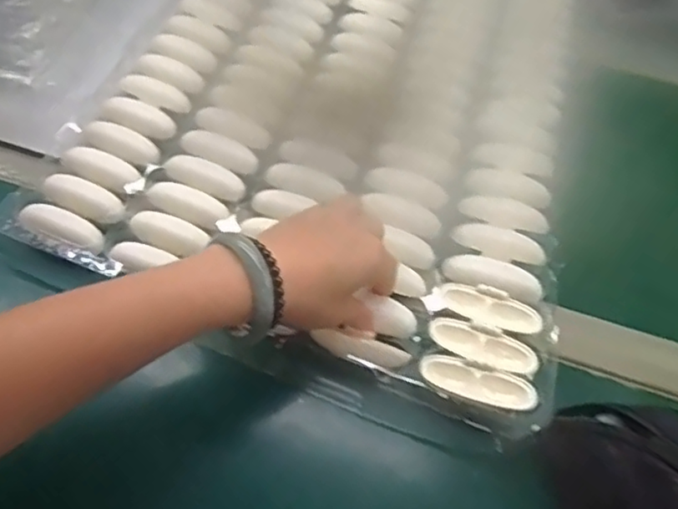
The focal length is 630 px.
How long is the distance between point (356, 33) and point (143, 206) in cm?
29.8

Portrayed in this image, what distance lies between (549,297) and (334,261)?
191mm

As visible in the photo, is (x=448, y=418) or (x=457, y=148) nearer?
(x=448, y=418)

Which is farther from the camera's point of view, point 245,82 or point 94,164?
point 245,82

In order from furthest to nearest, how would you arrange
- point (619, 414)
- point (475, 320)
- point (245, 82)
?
1. point (245, 82)
2. point (475, 320)
3. point (619, 414)

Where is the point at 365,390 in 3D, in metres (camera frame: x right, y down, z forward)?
(0.014, 0.089, 0.434)

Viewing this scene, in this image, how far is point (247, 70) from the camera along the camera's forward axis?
1.820 feet

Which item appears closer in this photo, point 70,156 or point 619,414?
point 619,414

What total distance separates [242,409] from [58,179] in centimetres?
21.6

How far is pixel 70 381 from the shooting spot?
1.014 feet

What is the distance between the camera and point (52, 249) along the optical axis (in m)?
0.410

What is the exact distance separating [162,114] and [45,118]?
9.9 centimetres

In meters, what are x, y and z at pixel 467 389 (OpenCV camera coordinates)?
(0.077, 0.084, 0.429)

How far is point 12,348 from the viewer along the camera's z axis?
0.287 meters

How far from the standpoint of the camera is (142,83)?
1.691 feet

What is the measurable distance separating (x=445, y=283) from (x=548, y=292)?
7.4cm

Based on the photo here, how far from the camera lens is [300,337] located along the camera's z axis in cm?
42.5

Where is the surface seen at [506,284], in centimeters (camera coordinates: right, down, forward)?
(11.4, 2.0, 47.8)

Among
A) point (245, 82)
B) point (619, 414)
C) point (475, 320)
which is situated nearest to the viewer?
point (619, 414)

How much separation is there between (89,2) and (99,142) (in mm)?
118

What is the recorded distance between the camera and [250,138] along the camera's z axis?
0.542 m

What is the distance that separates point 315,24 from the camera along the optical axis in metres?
0.610

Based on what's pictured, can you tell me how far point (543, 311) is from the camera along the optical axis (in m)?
0.474
